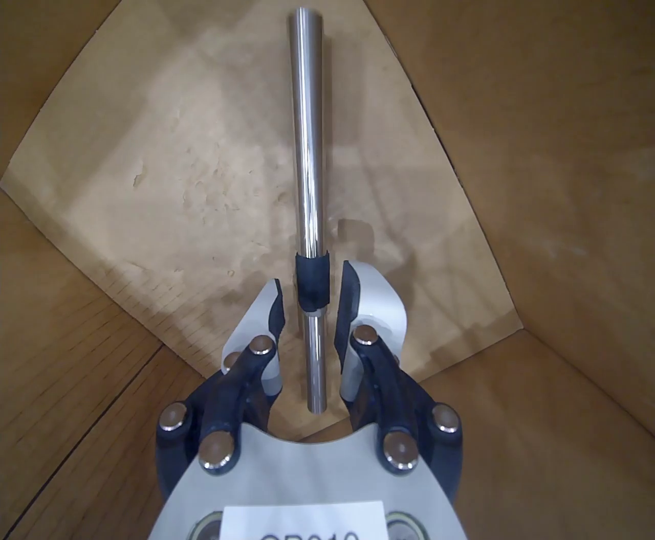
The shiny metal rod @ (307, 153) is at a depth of 4.3 inches.
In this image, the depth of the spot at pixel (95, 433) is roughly 4.7 inches.
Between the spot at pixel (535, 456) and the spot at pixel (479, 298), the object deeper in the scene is the spot at pixel (479, 298).
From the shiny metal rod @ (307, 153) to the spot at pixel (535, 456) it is 7.6 inches.
